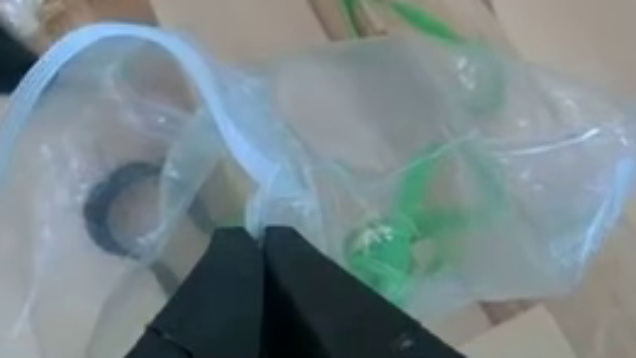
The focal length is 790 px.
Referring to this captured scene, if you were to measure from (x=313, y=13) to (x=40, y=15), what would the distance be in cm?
16.7

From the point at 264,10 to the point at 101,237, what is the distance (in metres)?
0.130

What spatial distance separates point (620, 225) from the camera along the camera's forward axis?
0.906 feet

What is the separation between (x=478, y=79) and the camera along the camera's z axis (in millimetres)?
303

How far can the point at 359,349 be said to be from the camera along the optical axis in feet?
0.242

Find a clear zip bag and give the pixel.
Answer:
(439, 188)

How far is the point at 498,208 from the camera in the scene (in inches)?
11.50

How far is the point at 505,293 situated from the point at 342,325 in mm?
221

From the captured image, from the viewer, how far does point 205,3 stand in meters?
0.369

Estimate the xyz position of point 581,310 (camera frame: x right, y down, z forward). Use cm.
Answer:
(8.4, 4.2, 27.8)

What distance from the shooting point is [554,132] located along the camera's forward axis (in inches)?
11.39

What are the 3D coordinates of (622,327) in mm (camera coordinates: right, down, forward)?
(94, 46, 272)

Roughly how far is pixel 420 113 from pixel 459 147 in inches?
0.80

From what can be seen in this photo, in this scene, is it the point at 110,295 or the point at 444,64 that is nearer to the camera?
the point at 444,64

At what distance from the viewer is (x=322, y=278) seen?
3.52 inches

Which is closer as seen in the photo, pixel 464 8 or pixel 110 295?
pixel 464 8

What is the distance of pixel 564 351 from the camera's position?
0.912ft
